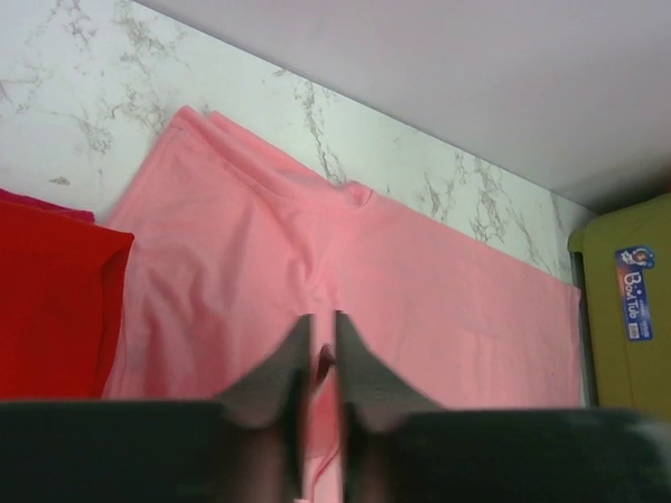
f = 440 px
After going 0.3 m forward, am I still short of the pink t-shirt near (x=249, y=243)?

no

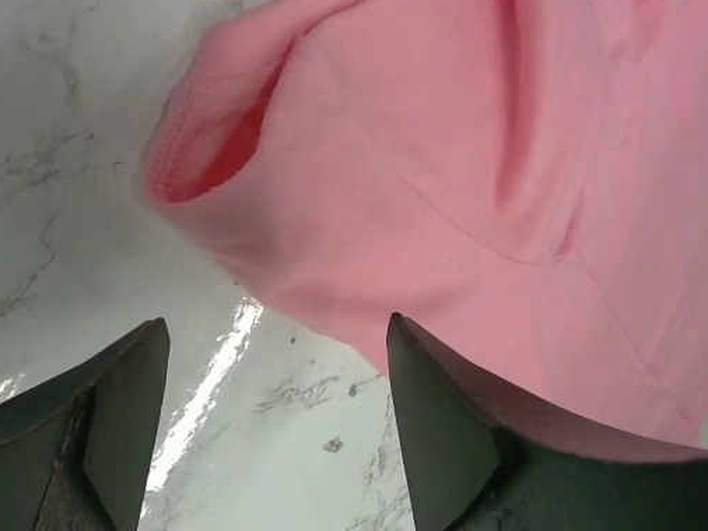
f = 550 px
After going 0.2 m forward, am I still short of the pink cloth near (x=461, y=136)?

no

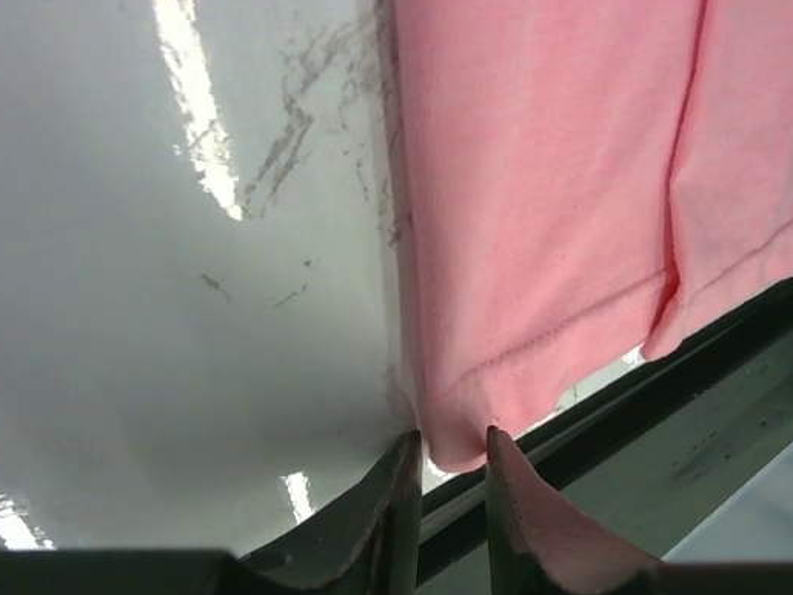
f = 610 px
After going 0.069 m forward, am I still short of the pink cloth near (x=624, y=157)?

no

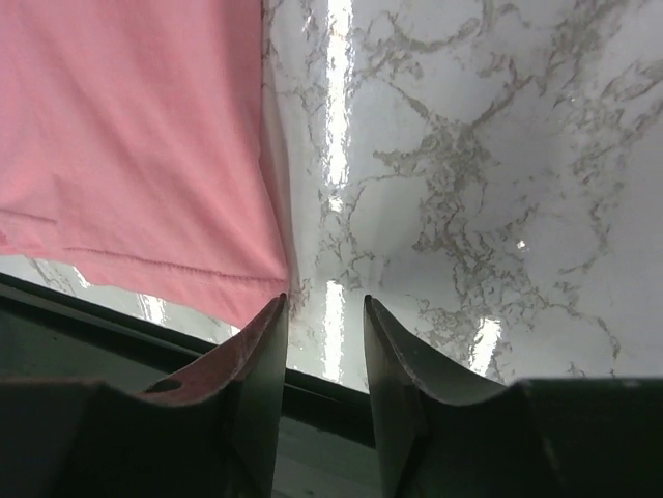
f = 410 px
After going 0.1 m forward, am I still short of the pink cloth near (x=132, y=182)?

no

